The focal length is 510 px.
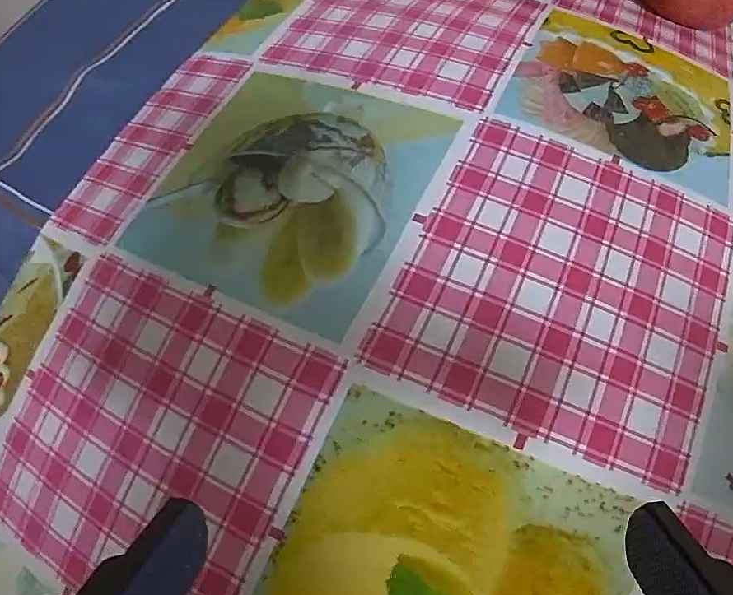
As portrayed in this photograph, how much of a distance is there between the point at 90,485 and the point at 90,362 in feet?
0.16

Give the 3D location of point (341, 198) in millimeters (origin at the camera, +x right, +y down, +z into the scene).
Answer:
(-10, -40, 202)

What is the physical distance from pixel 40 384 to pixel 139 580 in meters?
0.14

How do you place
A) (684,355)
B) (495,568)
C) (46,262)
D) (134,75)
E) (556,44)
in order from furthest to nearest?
(134,75) > (556,44) > (46,262) > (684,355) > (495,568)

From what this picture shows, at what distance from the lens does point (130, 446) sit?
0.17 metres

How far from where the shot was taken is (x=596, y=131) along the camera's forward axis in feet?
0.67

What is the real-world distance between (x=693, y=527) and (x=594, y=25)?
0.27 meters

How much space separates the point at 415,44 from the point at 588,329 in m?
0.17

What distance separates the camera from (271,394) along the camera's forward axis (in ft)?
0.55

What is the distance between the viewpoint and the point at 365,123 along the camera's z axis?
21.8 centimetres

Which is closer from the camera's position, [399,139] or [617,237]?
[617,237]

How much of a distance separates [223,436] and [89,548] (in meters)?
0.07

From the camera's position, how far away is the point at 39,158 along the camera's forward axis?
24.1cm

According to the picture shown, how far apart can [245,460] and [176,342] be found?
0.173 ft

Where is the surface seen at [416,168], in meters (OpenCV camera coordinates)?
(0.020, -0.054, 0.204)

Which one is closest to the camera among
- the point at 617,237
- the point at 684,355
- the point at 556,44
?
the point at 684,355

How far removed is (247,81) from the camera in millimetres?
241

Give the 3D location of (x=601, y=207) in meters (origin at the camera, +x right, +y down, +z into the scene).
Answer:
(0.095, -0.039, 0.188)

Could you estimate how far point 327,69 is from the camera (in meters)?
0.24

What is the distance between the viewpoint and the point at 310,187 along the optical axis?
20.6cm

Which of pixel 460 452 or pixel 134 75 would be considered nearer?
pixel 460 452

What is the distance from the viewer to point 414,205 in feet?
0.65

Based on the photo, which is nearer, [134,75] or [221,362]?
[221,362]
